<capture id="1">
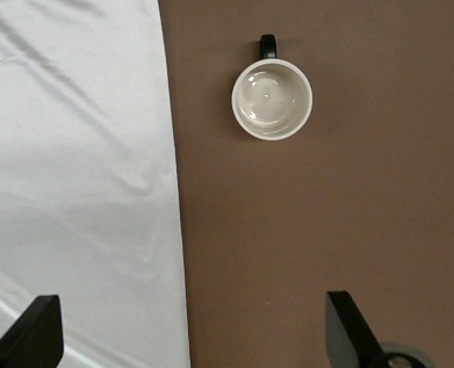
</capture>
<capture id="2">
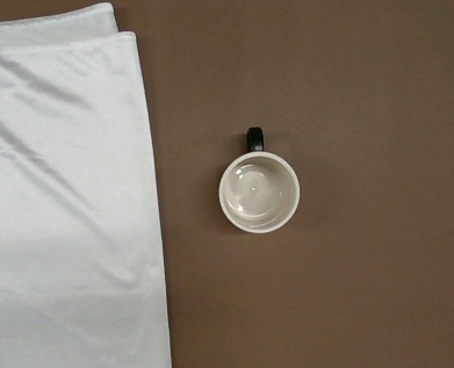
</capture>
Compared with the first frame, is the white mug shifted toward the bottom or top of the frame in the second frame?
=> bottom
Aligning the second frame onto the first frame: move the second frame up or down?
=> up
